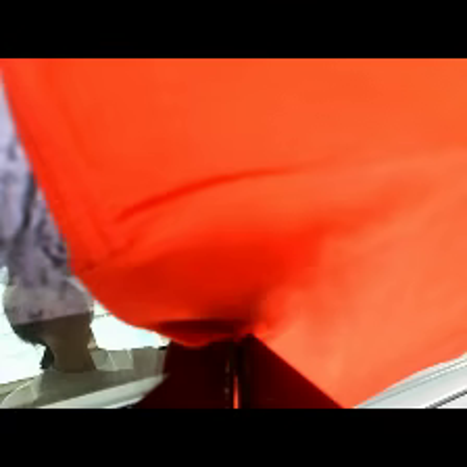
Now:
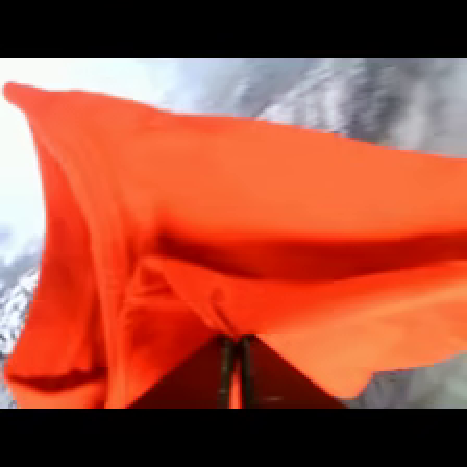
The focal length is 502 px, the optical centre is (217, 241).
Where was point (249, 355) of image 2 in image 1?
on the gripper
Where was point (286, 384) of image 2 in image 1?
on the gripper
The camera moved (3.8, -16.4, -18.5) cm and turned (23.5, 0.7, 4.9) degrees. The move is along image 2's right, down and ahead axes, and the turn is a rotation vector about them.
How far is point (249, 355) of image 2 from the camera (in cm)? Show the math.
Match in image 1: it moves with the camera, so can't triangulate
Depth by eye ≈ 13.8 cm
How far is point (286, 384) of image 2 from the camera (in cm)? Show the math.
Match in image 1: it moves with the camera, so can't triangulate
Depth by eye ≈ 11.5 cm
